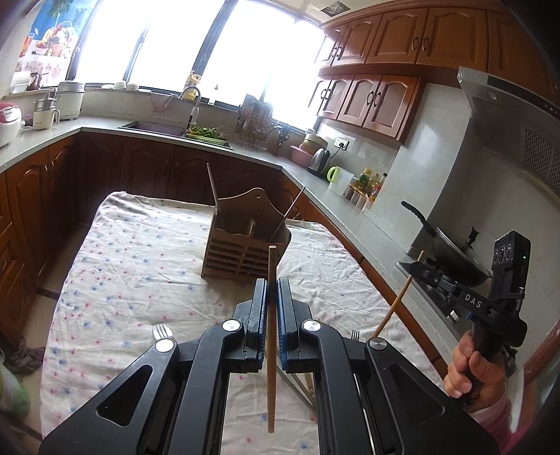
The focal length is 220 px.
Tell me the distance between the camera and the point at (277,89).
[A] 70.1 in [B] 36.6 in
[A] 70.1 in
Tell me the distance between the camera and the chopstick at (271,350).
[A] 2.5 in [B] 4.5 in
[B] 4.5 in
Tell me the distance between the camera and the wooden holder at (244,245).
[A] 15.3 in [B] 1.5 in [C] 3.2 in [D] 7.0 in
[A] 15.3 in
